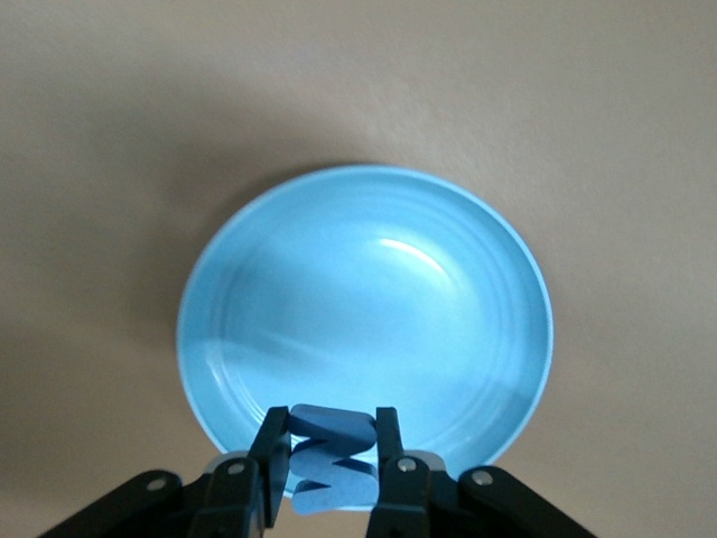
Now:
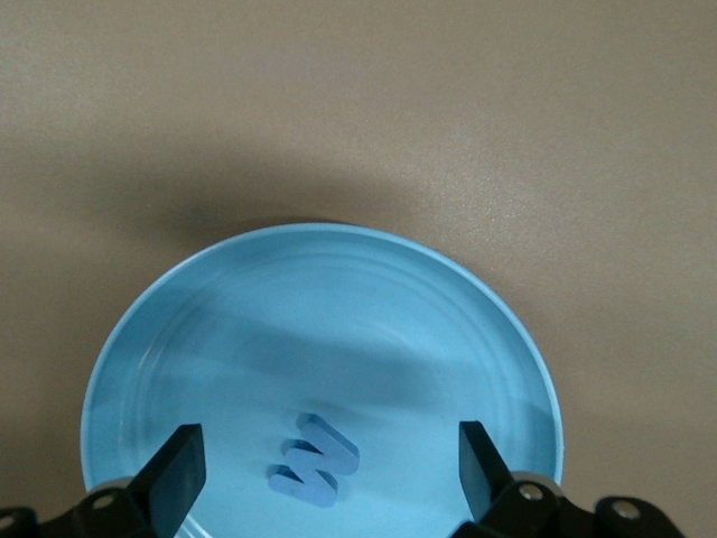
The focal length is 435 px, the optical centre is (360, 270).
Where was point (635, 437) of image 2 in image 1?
[600, 363]
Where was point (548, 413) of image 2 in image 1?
[545, 334]
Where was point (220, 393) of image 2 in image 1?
[289, 296]
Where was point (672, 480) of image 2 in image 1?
[619, 397]
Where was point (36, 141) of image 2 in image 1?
[156, 63]
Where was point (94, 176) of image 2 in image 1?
[204, 101]
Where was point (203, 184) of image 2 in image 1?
[297, 121]
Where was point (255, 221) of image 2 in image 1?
[336, 158]
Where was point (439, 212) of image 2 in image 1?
[485, 170]
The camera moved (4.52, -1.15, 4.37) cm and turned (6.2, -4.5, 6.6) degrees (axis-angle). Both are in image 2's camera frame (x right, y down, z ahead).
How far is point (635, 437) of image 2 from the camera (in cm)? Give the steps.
Same point in image 1: (600, 363)
Lens distortion: small
Without the rotation = (600, 363) rotated by (-6.2, 4.5, -6.6) degrees = (667, 387)
Disparity in y = 387 − 437 = -50 px
Pixels from centre = 387 − 270 = 117 px
Depth = (focal length × move down − pixels from centre × move ahead) ÷ disparity = (435 × (-1.15) − 117 × 4.37) ÷ (-50) = (-500.25 − 511.29) ÷ (-50) = -1011.54 ÷ (-50) = 20.2 cm
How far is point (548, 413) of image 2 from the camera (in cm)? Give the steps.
Same point in image 1: (545, 334)
Lens distortion: small
Without the rotation = (545, 334) rotated by (-6.2, 4.5, -6.6) degrees = (600, 361)
Disparity in x = 600 − 548 = 52 px
Pixels from centre = 600 − 360 = 240 px
Depth = (focal length × move right − pixels from centre × move ahead) ÷ disparity = (435 × 4.52 − 240 × 4.37) ÷ 52 = (1966.2 − 1048.8) ÷ 52 = 917.4 ÷ 52 = 17.6 cm
